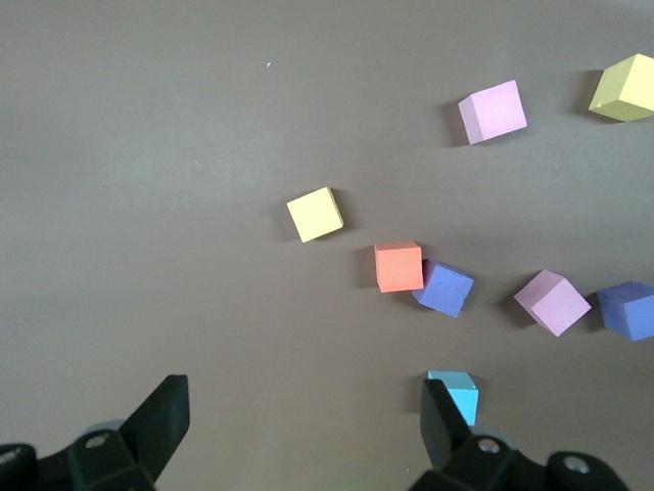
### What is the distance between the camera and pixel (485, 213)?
approximately 600mm

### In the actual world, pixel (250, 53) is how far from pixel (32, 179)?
approximately 396mm

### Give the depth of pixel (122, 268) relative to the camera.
approximately 633mm

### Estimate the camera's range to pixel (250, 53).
approximately 578mm

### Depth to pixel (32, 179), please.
approximately 616mm

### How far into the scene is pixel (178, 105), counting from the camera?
approximately 593mm

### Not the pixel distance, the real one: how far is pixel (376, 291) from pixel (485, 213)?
approximately 204mm

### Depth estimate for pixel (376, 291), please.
approximately 623mm

